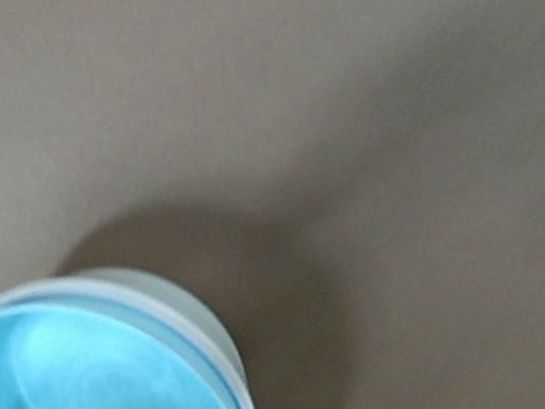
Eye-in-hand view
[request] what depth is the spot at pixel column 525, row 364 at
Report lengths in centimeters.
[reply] 26.1 centimeters
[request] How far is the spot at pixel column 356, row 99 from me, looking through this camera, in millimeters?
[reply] 243 millimeters
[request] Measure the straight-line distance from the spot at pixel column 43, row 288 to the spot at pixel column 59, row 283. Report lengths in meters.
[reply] 0.005 meters
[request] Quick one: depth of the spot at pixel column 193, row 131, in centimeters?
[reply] 24.9 centimeters
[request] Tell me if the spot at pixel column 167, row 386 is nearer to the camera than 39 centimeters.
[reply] yes
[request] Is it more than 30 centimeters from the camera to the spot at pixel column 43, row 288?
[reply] no
